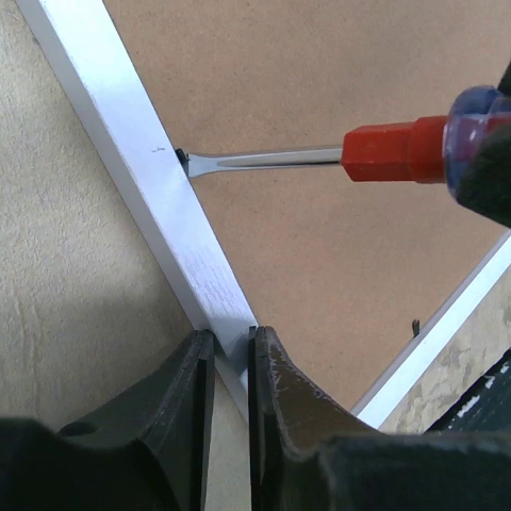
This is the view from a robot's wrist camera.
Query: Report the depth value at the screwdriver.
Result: 3.0 in
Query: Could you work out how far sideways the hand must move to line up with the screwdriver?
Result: Right by 1.4 in
